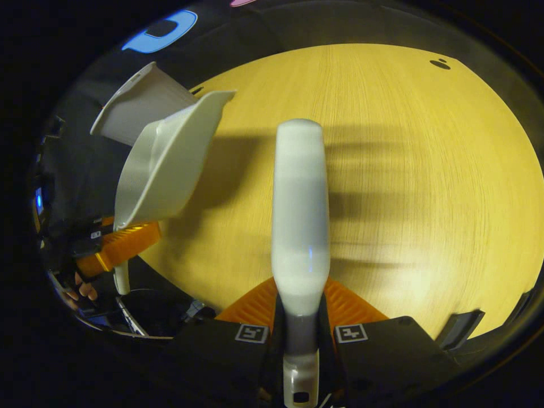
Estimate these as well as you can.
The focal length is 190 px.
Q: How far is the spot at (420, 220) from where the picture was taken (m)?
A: 0.140 meters.
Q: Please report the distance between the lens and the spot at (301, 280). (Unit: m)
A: The camera is 0.085 meters from the spot at (301, 280).
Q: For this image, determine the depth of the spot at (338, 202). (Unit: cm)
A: 18.8 centimeters, roughly.
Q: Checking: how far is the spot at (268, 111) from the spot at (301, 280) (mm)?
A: Roughly 295 millimeters.
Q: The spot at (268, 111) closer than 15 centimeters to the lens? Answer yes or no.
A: no
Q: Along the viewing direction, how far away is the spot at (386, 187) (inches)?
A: It's 6.5 inches away.
